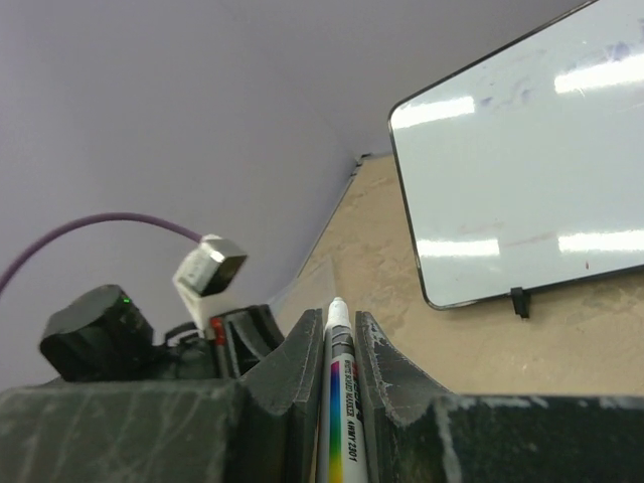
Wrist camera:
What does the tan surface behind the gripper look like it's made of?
It looks like wood or a wood-like board.

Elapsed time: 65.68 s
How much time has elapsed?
The elapsed time is 65.68 s.

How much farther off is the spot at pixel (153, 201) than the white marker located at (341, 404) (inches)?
around 26.7 in

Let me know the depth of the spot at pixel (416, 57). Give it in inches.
around 28.8 in

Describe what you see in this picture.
Dark gripper fingers at the bottom of the view are around a slim white object with a rainbow-coloured band and printed text. Behind them is a tan surface with a glossy white board on it, and a pale wall rises behind. On the left there is some blurry dark equipment with a purple cable.

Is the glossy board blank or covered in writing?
It is mostly blank, with just a few faint smudges and some bright reflections.

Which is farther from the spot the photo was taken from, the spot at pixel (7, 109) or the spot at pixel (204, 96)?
the spot at pixel (204, 96)

